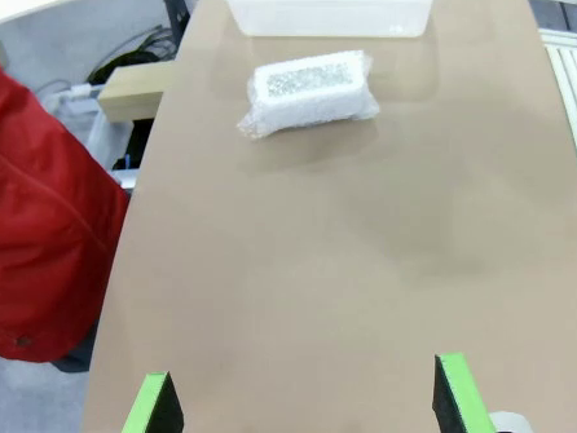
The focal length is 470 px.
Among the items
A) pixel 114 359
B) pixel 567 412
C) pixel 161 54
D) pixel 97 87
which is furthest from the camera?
pixel 161 54

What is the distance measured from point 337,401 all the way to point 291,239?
19.3 centimetres

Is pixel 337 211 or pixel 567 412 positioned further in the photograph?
pixel 337 211

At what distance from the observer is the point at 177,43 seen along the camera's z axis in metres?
1.852

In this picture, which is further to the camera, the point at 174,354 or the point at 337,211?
the point at 337,211

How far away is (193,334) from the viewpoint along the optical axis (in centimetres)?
51.0

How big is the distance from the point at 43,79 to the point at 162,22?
2.321 ft

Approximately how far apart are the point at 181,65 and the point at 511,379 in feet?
2.119

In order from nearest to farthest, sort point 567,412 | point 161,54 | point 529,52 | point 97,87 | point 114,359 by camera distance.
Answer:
point 567,412 < point 114,359 < point 529,52 < point 97,87 < point 161,54

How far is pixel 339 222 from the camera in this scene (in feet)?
1.806

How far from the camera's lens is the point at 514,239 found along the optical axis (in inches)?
20.10

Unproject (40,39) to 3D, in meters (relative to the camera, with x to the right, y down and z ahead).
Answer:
(-1.475, -1.074, 2.405)

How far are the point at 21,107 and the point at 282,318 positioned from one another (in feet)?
1.433

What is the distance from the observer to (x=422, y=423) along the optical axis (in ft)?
1.417

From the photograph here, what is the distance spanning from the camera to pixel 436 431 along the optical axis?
16.77 inches

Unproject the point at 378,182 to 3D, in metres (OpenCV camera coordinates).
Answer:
(0.110, -0.042, 0.570)

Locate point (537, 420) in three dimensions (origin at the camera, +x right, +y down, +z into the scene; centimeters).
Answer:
(26.1, 21.1, 41.1)

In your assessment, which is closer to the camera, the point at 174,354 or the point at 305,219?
the point at 174,354

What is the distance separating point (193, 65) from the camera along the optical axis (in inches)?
28.06

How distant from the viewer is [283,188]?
0.583m

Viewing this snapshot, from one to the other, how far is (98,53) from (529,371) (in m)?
2.410

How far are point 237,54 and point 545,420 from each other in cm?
65.7

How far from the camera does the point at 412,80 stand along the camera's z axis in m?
0.641
